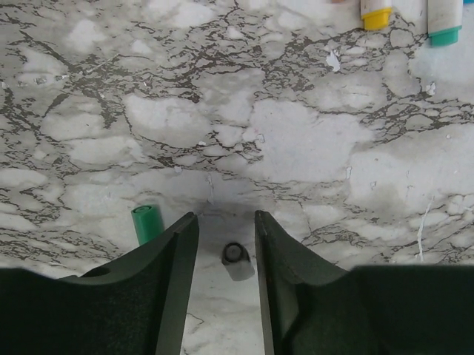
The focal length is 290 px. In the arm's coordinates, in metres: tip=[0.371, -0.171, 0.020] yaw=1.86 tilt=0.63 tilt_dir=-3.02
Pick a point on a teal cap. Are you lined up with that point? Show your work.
Teal cap: at (445, 37)
Where the gripper would land, going straight down: (224, 214)
Gap right in the picture ≈ 0.104 m
Gap up in the picture ≈ 0.086 m
Picture right, in the arm's axes = (cos(yaw), sin(yaw)) = (cos(1.86), sin(1.86)) = (-0.285, 0.958)
Picture up, in the arm's axes = (-sin(yaw), cos(yaw)) = (-0.958, -0.285)
Move = gap right · picture right + gap up · picture up = 0.104 · (-0.285, 0.958) + 0.086 · (-0.958, -0.285) = (-0.112, 0.075) m
Target = tip + move = (0.371, -0.171) + (-0.112, 0.075) = (0.259, -0.096) m
Distance to move = √((-0.112)² + 0.075²) = 0.135 m
Lined up (within 0.02 m)? 0.135 ≥ 0.02, so no
